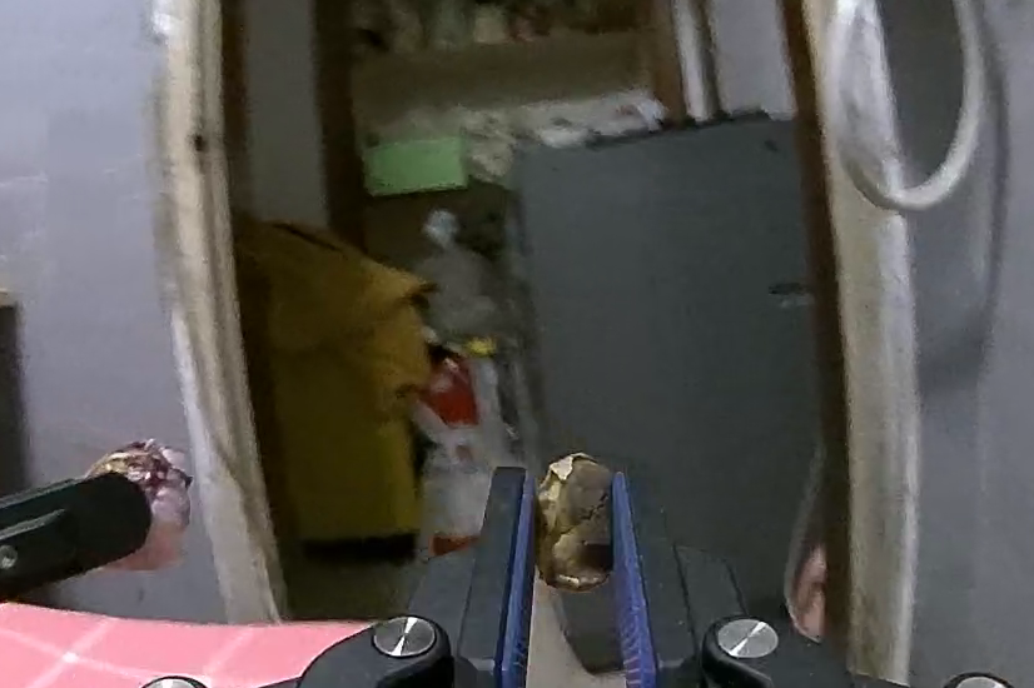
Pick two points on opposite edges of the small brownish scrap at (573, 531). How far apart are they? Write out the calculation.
Real size ≈ 2.3 cm
Edge pixels: (573, 592), (575, 453)
Apparent size = sqrt((575 - 573)^2 + (592 - 453)^2) = 139 px
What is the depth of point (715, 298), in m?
1.138
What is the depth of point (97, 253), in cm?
71.6
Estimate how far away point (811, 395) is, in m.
1.157
